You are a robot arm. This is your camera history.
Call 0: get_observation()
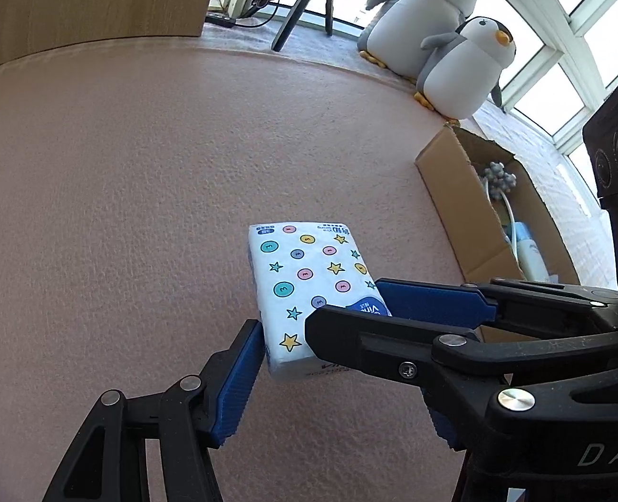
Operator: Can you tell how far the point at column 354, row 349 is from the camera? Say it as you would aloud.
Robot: nine centimetres
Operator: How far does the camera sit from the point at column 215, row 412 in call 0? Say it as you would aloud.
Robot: seven centimetres
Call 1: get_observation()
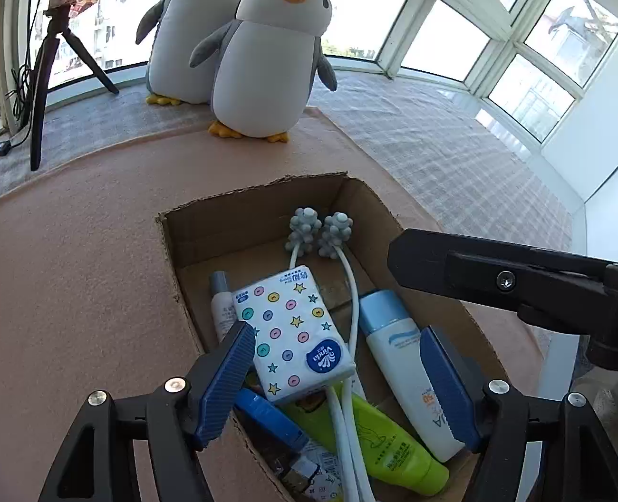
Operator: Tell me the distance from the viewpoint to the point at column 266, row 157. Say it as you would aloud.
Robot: thirty-four centimetres
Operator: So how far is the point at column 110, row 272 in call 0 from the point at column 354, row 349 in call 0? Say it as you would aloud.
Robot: fifteen centimetres
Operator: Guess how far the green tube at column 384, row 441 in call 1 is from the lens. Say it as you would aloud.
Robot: sixteen centimetres
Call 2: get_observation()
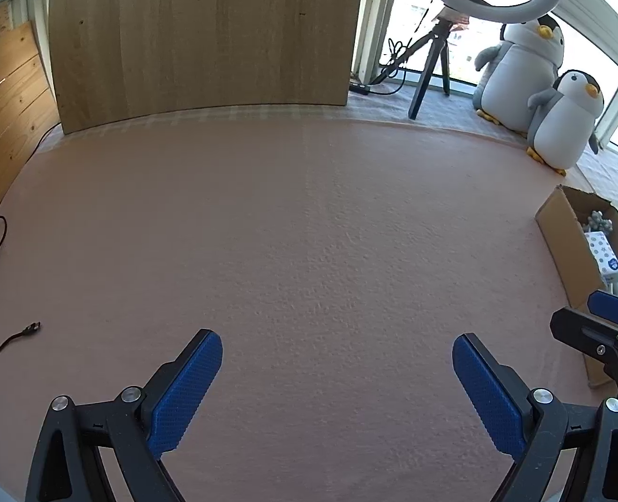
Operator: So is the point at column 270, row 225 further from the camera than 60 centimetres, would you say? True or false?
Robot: false
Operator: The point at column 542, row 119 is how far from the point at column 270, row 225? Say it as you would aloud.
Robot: fifty-two centimetres
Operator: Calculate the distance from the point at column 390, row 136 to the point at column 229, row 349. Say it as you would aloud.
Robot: thirty-five centimetres
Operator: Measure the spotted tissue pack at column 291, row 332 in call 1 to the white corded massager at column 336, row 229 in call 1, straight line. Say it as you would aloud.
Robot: ten centimetres
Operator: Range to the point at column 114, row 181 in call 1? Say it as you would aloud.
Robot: twenty-five centimetres
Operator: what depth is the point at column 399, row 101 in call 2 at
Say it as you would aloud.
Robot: forty-seven centimetres
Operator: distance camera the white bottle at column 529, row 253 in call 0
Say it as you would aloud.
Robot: twenty-eight centimetres
